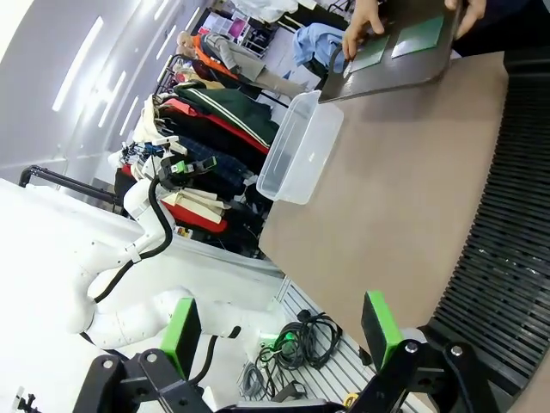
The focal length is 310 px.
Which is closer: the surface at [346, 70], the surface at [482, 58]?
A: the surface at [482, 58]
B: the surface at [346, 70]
A: the surface at [482, 58]
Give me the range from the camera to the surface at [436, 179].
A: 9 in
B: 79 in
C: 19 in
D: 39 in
C: 19 in
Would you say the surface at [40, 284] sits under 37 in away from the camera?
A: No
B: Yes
A: No
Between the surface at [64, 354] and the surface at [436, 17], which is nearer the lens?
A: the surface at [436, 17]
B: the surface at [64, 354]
A: the surface at [436, 17]
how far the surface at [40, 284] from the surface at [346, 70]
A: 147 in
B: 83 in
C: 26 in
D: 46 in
B: 83 in
